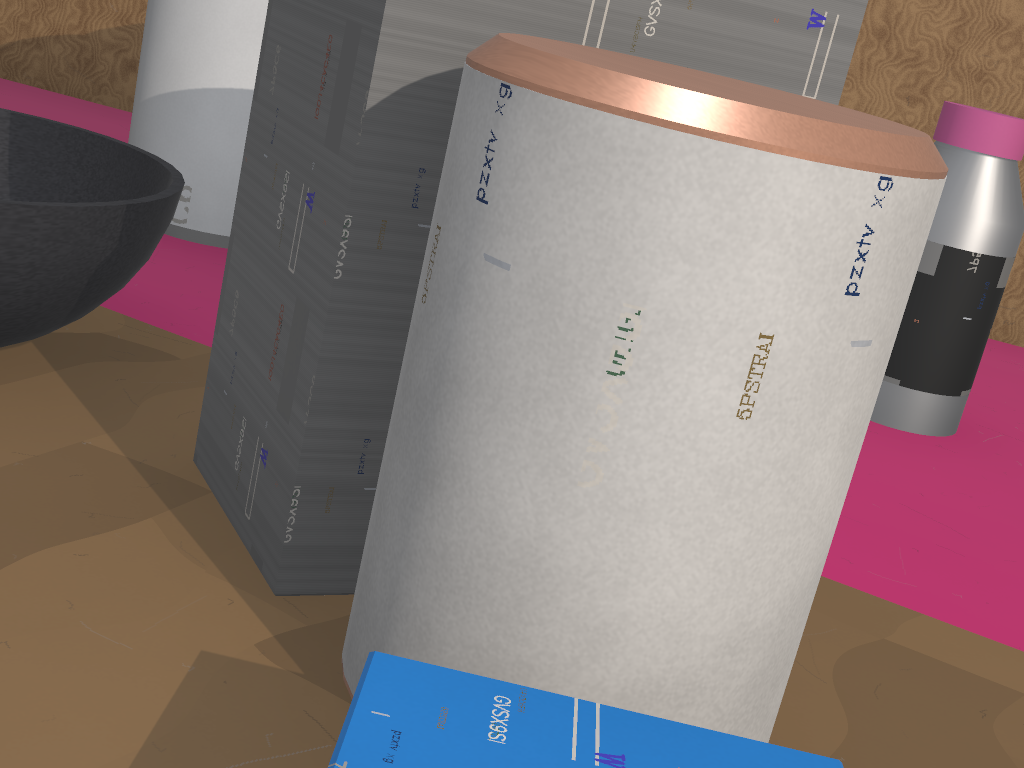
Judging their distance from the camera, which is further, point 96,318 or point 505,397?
point 96,318

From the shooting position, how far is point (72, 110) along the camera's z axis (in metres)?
0.712

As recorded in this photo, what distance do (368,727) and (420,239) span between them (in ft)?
0.331

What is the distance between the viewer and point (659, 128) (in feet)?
0.570

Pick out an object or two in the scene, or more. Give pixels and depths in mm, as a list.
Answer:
- bottle [957,273]: 454 mm

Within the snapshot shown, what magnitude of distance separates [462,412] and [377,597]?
0.122 feet

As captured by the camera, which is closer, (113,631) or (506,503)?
(506,503)

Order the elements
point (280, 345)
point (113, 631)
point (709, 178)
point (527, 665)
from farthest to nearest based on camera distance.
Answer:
point (280, 345) > point (113, 631) > point (527, 665) > point (709, 178)

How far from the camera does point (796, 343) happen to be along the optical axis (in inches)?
7.22

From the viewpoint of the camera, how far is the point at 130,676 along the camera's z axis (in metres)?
0.220

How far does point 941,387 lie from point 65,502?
30.5cm

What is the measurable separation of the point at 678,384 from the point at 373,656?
0.180 feet

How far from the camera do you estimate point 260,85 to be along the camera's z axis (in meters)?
0.279

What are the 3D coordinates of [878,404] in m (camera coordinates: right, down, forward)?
(0.126, 0.007, 0.472)

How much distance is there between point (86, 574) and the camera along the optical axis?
248 mm

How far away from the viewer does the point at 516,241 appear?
0.186 meters

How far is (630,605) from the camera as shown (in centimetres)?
19.1

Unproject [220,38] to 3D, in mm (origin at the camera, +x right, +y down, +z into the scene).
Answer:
(-101, -120, 475)
